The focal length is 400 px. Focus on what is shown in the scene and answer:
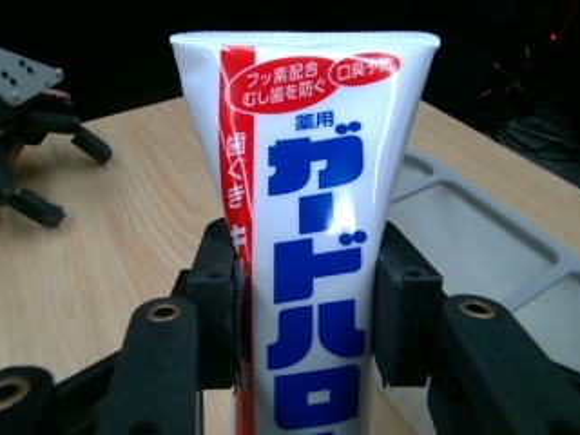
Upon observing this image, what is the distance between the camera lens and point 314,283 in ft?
0.265

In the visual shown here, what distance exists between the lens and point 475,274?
223 mm

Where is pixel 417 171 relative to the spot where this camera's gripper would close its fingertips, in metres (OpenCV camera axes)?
(0.075, -0.035, 0.131)

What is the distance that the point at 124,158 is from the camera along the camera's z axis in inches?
16.35

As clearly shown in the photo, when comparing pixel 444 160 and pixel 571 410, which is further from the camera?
pixel 444 160

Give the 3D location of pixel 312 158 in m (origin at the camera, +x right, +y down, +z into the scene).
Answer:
(0.004, -0.011, 0.076)

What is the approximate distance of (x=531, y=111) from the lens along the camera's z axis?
184.1cm

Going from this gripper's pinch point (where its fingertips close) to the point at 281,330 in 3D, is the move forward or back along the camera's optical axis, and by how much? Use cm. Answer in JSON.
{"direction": "back", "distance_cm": 3.1}

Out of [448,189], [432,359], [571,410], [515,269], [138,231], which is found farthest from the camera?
[138,231]

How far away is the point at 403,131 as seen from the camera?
7.8 centimetres

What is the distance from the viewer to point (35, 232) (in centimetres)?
33.3

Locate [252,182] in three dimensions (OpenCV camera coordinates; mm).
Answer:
(-7, -7, 77)

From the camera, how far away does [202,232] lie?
0.345m

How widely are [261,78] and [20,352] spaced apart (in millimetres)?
282

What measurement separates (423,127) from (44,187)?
42.9 centimetres

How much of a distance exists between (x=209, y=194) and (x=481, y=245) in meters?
0.245

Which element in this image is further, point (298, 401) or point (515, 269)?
point (515, 269)

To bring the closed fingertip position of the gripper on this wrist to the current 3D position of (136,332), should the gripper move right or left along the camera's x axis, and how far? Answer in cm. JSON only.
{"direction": "left", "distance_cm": 2.6}

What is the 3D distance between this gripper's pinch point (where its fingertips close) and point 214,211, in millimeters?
263

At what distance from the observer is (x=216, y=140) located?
76 millimetres

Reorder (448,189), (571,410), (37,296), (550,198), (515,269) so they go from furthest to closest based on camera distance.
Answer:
(550,198), (37,296), (448,189), (515,269), (571,410)

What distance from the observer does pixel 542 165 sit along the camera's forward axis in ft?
5.110

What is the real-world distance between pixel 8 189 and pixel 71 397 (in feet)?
1.041

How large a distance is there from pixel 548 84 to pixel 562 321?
196.2 cm

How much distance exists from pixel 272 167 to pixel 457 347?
4.4 centimetres

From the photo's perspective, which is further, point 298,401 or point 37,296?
point 37,296

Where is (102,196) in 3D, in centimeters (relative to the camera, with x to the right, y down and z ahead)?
(-18.2, -2.0, 37.0)
